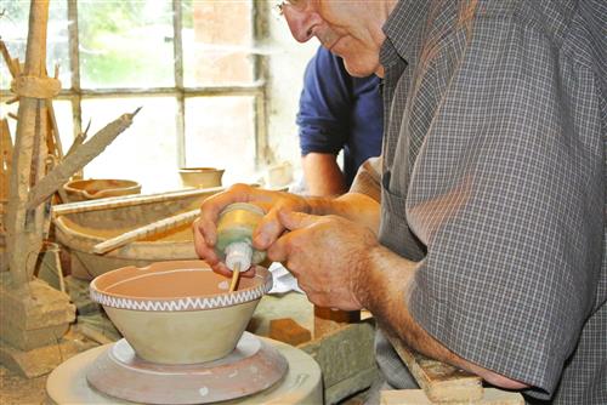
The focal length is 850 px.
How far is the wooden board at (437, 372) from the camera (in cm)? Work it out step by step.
Edge pixels: (388, 340), (483, 385)
Physical size ≈ 16.7 cm
Size in the image = √((483 - 388)² + (385 - 340)²) = 105 px
Distance = focal length × physical size / size in the image = 850 × 16.7 / 105 = 135.2 cm
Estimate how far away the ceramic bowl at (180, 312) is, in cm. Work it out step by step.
Edge pixels: (89, 284), (271, 284)
Physical size ≈ 36.1 cm
Size in the image = 271 - 89 = 182 px
Distance = focal length × physical size / size in the image = 850 × 36.1 / 182 = 168.6 cm
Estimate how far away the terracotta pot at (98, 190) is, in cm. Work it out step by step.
Edge pixels: (64, 191), (140, 184)
Physical size ≈ 30.2 cm
Size in the image = √((140 - 64)² + (191 - 184)²) = 76 px
Distance = focal length × physical size / size in the image = 850 × 30.2 / 76 = 337.8 cm
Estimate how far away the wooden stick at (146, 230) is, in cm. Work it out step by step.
Edge pixels: (92, 251), (200, 212)
Physical size ≈ 33.5 cm
Size in the image = √((200 - 92)² + (251 - 212)²) = 115 px
Distance = focal length × physical size / size in the image = 850 × 33.5 / 115 = 247.6 cm
